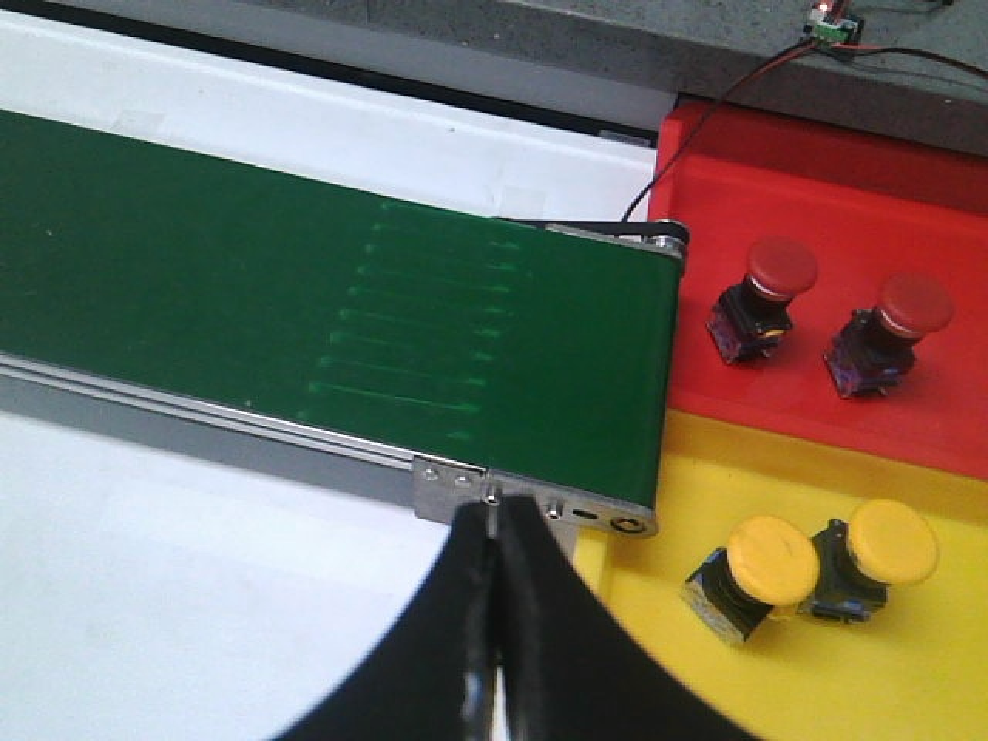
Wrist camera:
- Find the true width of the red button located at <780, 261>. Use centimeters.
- 3.6 centimetres
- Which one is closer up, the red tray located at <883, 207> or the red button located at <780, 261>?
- The red button
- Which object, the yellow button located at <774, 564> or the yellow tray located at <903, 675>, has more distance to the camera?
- The yellow tray
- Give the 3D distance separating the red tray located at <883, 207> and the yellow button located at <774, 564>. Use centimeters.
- 33.5 centimetres
